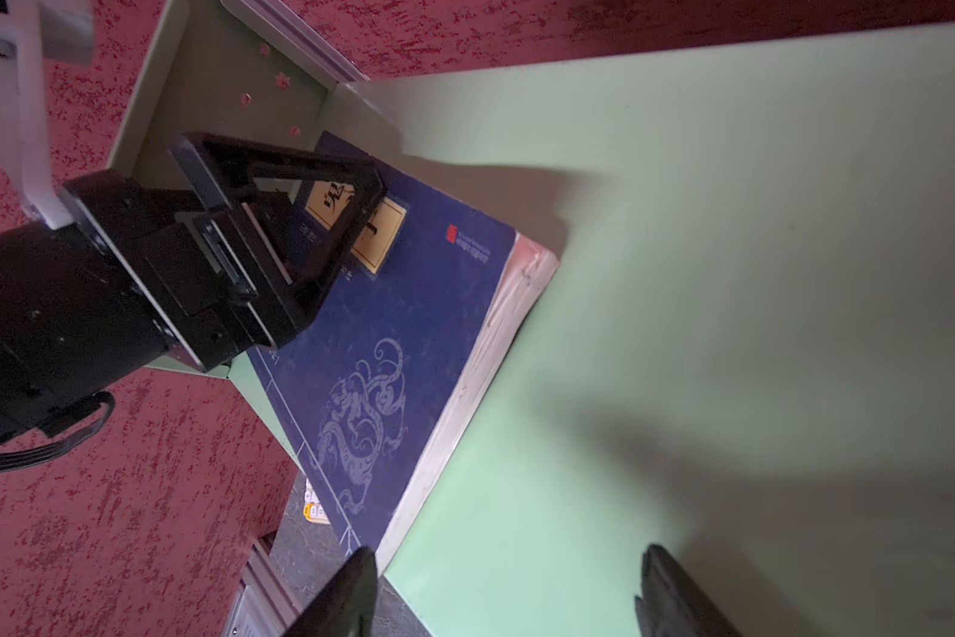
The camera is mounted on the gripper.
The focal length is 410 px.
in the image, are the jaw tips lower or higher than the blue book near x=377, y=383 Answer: Lower
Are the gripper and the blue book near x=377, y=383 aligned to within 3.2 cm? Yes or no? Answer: No
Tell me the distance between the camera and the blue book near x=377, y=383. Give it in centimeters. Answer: 16.2
